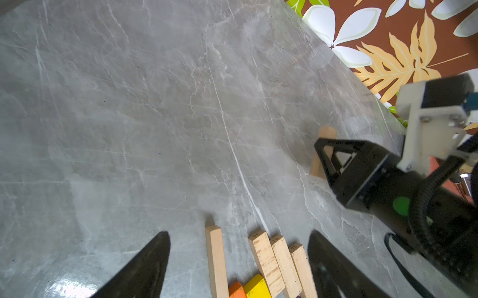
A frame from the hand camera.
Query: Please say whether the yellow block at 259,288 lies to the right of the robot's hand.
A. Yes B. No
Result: A
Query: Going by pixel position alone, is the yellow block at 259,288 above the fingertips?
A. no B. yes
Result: A
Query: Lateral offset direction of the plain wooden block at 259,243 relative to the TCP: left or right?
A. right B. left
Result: A
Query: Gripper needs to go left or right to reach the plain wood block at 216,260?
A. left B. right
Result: A
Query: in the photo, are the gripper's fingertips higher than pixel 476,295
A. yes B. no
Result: A
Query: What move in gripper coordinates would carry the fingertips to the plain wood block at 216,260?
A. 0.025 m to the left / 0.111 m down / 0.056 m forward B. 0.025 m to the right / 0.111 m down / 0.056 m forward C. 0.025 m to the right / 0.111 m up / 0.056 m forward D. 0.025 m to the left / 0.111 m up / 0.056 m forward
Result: A
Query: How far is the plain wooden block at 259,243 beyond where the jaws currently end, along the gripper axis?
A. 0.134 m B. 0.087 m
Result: B
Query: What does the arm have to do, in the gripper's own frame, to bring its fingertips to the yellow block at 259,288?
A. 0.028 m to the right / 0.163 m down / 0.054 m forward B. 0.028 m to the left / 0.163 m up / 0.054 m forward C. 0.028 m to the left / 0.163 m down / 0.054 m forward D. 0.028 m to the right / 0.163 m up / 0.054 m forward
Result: A
